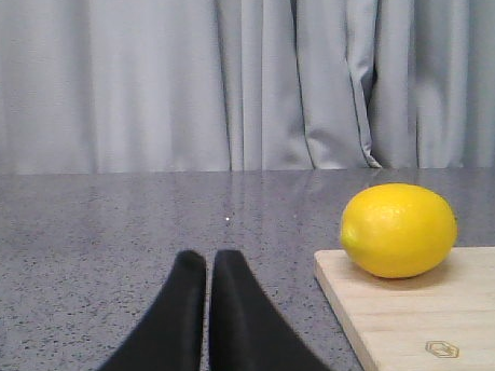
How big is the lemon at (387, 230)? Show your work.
Physical size ≈ 7.7 cm
Opposite edges: (341, 230), (456, 230)
Apparent size = 456 - 341 = 115 px
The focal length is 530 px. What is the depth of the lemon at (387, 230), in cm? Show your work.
Distance from the camera = focal length * physical size / apparent size = 530 * 7.7 / 115 = 35.5 cm
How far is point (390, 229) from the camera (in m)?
0.350
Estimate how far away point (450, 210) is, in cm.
37.4
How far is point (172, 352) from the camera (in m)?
0.075
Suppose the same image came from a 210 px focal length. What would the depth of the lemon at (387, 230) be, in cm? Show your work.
Distance from the camera = focal length * physical size / apparent size = 210 * 7.7 / 115 = 14.1 cm
